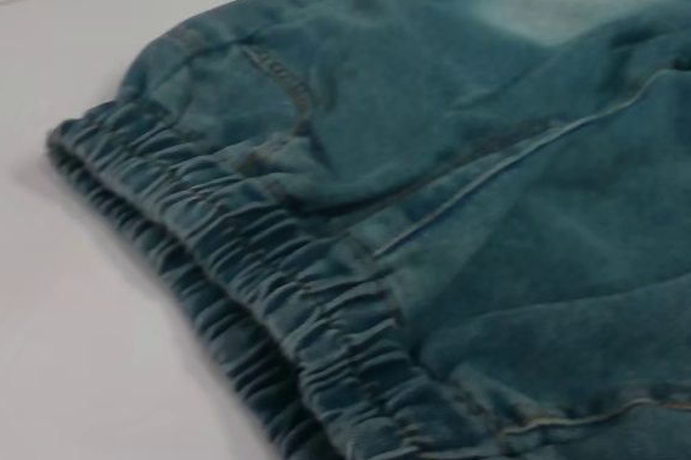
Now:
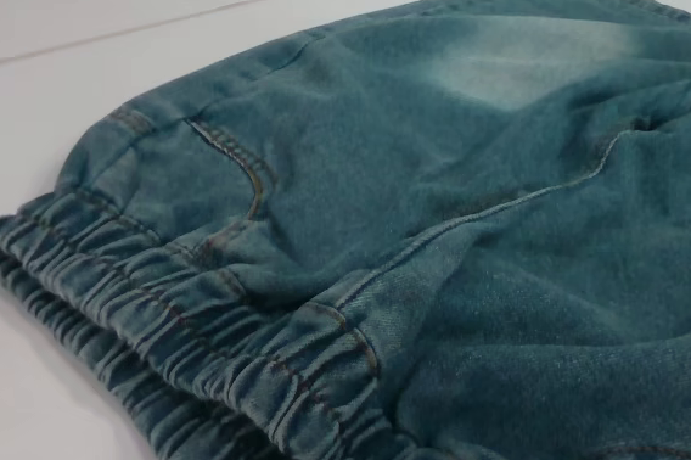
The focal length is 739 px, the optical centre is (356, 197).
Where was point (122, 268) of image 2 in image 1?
[174, 171]
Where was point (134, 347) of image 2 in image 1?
[182, 240]
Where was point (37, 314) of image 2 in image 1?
[98, 208]
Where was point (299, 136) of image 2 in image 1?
[342, 62]
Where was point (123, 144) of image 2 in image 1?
[179, 61]
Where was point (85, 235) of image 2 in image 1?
[143, 141]
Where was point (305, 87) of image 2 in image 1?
[351, 15]
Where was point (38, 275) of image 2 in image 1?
[99, 174]
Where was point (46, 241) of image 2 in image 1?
[108, 144]
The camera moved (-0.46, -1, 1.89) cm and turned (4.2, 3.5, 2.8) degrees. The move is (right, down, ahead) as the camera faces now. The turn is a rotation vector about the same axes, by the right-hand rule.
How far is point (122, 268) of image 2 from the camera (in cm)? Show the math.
Match in image 1: (174, 171)
Lens distortion: small
Corrected for the turn = (174, 171) rotated by (-4.2, -3.5, -2.8) degrees = (125, 235)
Shift in y = 235 - 268 = -33 px
Pixels from centre = 235 - 197 = 38 px
Depth = (focal length × move down - pixels from centre × move ahead) / shift = (739 × (-1) - 38 × 1.89) / (-33) = (-739 - 71.82) / (-33) = -810.82 / (-33) = 24.6 cm
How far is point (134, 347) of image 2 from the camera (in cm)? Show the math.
Match in image 1: (182, 240)
Lens distortion: small
Corrected for the turn = (182, 240) rotated by (-4.2, -3.5, -2.8) degrees = (136, 306)
Shift in y = 306 - 347 = -41 px
Pixels from centre = 306 - 197 = 109 px
Depth = (focal length × move down - pixels from centre × move ahead) / shift = (739 × (-1) - 109 × 1.89) / (-41) = (-739 - 206.01) / (-41) = -945.01 / (-41) = 23.0 cm
